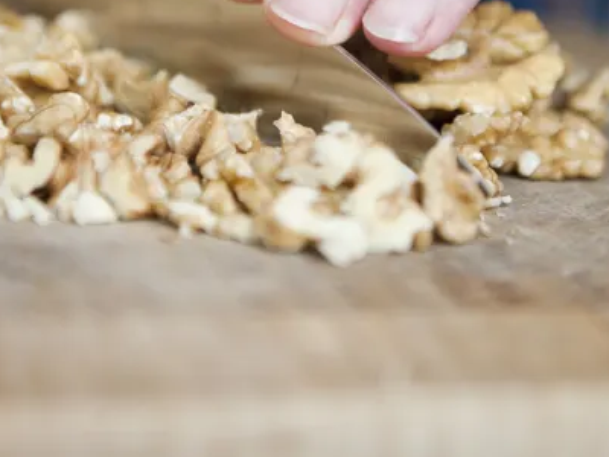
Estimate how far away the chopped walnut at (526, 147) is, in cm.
39.4
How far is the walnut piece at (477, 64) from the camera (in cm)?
41.2
